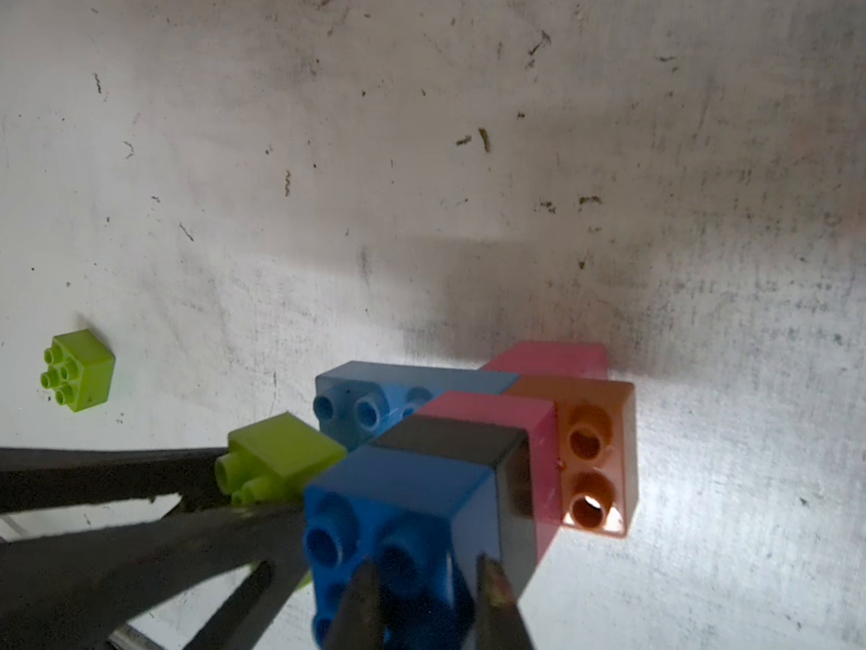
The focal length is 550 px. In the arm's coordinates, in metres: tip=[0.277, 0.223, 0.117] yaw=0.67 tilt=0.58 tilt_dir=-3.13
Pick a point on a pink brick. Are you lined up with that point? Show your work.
Pink brick: at (531, 357)
Spot straight below the gripper: (435, 599)
Error right in the picture ≈ -0.014 m (measured parallel to the ground, though from here the point appears right of the landing spot)
Error up in the picture ≈ 0.016 m
Picture right, in the arm's axes = (cos(yaw), sin(yaw)) = (cos(0.67), sin(0.67)) = (0.784, 0.621)
Picture up, in the arm's axes = (-sin(yaw), cos(yaw)) = (-0.621, 0.784)
Move = error right * picture right + error up * picture up = -0.014 * (0.784, 0.621) + 0.016 * (-0.621, 0.784) = (-0.021, 0.004) m
Goal = tip + move = (0.277, 0.223) + (-0.021, 0.004) = (0.256, 0.227) m
Length of the move = sqrt((-0.021)^2 + 0.004^2) = 0.021 m
Lined up (within 0.02 m)? 0.021 >= 0.02, so no
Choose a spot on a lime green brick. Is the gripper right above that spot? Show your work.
Lime green brick: at (80, 364)
Spot straight below the gripper: (435, 599)
Error right in the picture ≈ -0.277 m
Error up in the picture ≈ -0.019 m (measured parallel to the ground, though from here the point appears above the landing spot)
Picture right, in the arm's axes = (cos(yaw), sin(yaw)) = (cos(0.67), sin(0.67)) = (0.784, 0.621)
Picture up, in the arm's axes = (-sin(yaw), cos(yaw)) = (-0.621, 0.784)
Move = error right * picture right + error up * picture up = -0.277 * (0.784, 0.621) + (-0.019) * (-0.621, 0.784) = (-0.205, -0.187) m
Goal = tip + move = (0.277, 0.223) + (-0.205, -0.187) = (0.072, 0.036) m
Length of the move = sqrt((-0.205)^2 + (-0.187)^2) = 0.277 m
Lined up (within 0.02 m)? 0.277 >= 0.02, so no
